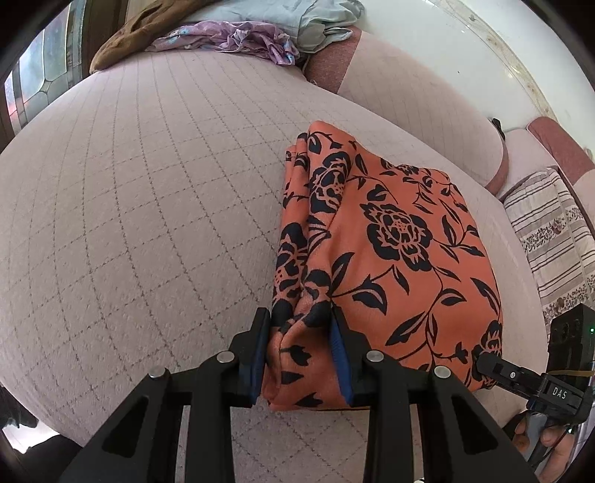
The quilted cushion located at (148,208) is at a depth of 15.7 centimetres.
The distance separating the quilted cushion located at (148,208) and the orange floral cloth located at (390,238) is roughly 19.1 centimetres.
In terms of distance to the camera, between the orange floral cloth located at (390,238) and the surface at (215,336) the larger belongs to the orange floral cloth located at (390,238).
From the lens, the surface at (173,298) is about 12.9 centimetres away.
